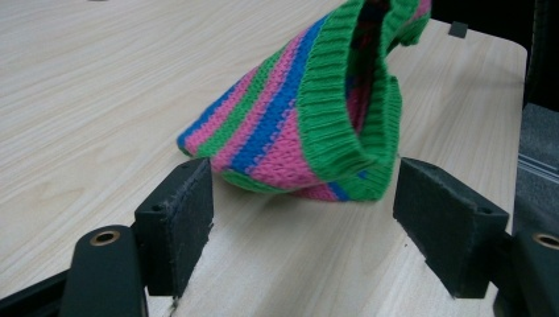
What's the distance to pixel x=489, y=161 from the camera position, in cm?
about 21.6 cm
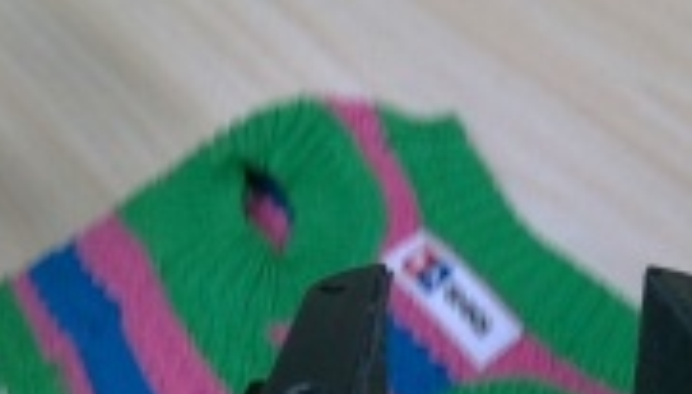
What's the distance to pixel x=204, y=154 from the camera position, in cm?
about 23.3 cm
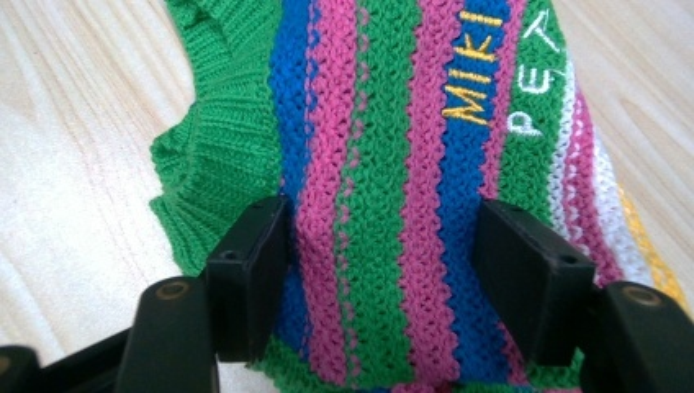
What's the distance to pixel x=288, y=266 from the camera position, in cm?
about 8.7 cm
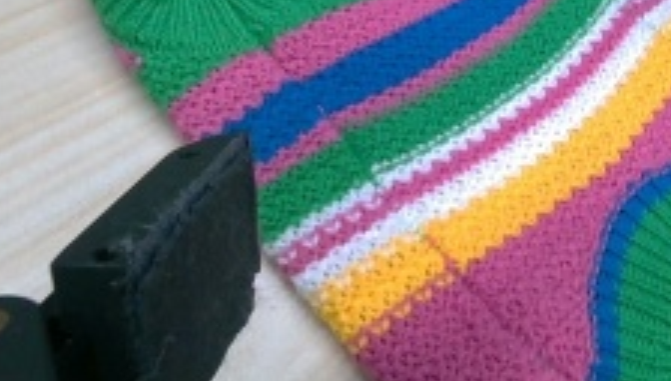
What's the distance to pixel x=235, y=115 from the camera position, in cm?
about 17.1 cm
